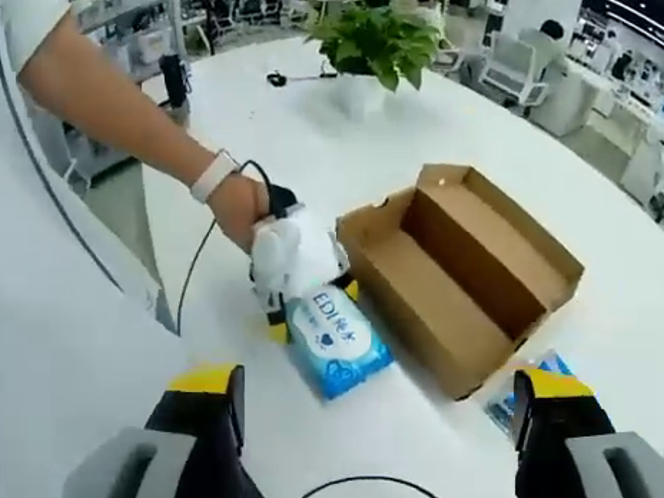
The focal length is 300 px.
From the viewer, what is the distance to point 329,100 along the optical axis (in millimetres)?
891

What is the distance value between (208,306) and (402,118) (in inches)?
28.70

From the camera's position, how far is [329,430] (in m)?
0.333

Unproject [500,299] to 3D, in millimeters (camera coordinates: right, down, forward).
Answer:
(245, 78, 393)

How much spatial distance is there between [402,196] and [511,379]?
33.6 cm

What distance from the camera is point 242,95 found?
3.132 feet

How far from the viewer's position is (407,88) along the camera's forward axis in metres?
0.984

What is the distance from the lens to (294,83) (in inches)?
39.53

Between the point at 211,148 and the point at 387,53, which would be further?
the point at 211,148

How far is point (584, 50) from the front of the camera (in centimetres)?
296.4

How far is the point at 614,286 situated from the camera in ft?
1.411

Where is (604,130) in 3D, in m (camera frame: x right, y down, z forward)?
(3.600, -1.578, 2.570)

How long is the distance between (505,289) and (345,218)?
0.256 meters

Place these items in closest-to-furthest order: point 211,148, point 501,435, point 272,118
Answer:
point 501,435
point 211,148
point 272,118

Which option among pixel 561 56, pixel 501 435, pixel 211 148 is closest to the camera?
pixel 501 435

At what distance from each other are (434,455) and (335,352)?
0.621 ft

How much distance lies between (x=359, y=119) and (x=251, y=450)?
0.816m

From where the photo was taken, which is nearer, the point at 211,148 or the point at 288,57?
the point at 211,148

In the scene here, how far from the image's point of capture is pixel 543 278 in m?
0.409

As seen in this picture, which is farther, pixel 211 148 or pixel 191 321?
pixel 211 148

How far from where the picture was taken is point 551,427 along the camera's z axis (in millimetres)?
56

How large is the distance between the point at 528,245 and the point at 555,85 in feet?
9.676

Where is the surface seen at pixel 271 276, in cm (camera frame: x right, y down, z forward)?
(-5.6, 2.6, 27.5)
